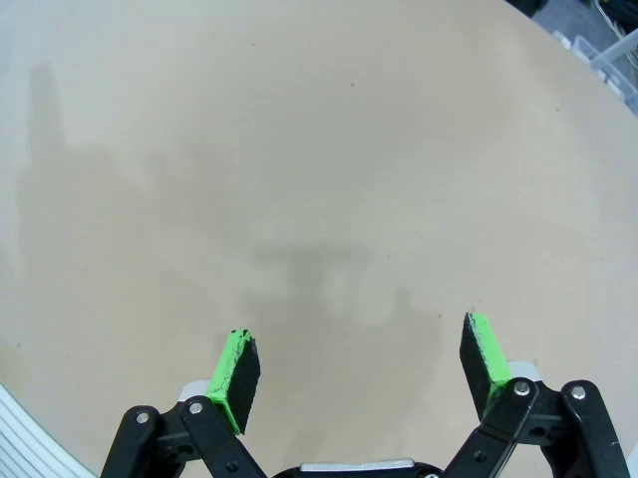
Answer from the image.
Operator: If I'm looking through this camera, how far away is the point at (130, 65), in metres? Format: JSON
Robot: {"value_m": 0.302}
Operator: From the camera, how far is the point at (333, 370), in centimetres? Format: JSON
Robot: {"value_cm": 25.1}
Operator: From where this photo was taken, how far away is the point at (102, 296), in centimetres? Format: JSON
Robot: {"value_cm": 26.4}
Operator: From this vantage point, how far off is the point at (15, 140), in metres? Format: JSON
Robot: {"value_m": 0.295}
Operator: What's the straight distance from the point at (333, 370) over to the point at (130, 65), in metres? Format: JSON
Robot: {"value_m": 0.342}
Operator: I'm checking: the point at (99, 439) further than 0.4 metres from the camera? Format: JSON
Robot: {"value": false}
